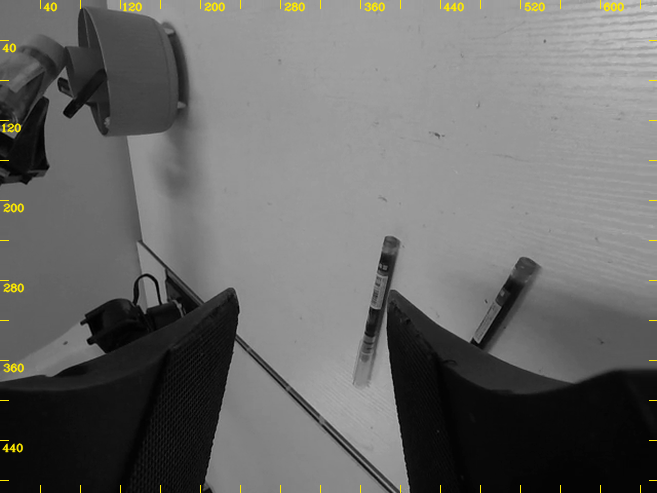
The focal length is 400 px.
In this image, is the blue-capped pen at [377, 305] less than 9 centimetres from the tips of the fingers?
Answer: Nope.
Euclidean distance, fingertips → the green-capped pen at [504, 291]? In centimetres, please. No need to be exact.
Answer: It's 12 centimetres.
